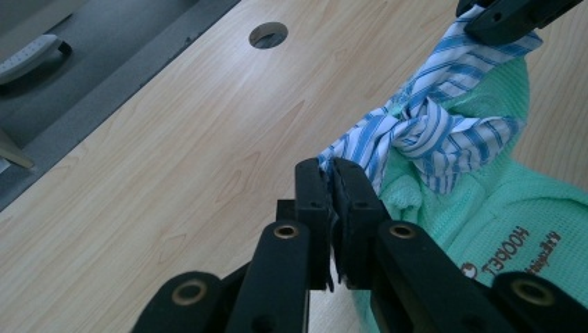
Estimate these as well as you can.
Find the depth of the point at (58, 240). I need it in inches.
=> ~10.9 inches
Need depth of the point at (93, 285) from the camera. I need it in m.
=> ~0.250 metres
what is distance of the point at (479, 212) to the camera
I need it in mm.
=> ~211 millimetres
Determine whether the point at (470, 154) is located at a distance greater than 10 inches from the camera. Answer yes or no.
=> no
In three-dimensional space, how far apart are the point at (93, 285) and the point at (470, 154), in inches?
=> ~11.5 inches
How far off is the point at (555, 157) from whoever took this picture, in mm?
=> ~235 millimetres
